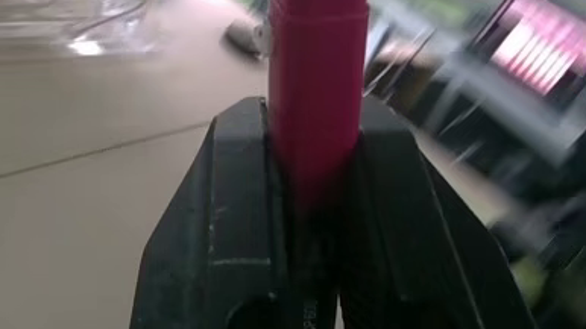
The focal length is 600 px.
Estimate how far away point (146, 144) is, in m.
0.391
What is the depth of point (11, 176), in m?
0.310
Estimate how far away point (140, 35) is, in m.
0.498
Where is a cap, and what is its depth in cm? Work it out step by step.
Location: (318, 61)
Edges: (269, 71), (363, 73)
Size in the image = √((363 - 269)² + (73 - 71)²) = 94 px
Real size ≈ 1.1 cm
Depth = focal length · real size / size in the image = 600 · 1.1 / 94 = 7.0 cm
